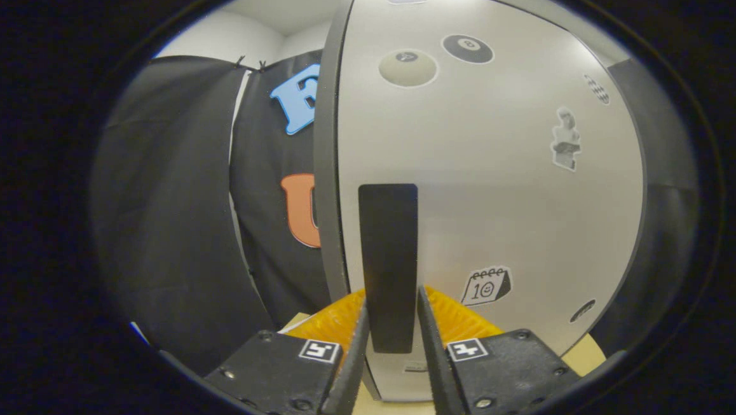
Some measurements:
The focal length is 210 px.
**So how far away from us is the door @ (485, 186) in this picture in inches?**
4.8 in

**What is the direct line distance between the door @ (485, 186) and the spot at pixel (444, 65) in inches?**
4.4 in

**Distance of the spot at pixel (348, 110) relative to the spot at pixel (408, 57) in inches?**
2.7 in

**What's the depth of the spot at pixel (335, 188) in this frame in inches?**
5.4 in

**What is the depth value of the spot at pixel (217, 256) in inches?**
26.7 in

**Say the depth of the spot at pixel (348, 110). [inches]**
5.1 in

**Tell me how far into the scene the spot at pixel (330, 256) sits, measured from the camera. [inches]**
5.8 in

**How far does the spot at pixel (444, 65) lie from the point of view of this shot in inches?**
4.5 in

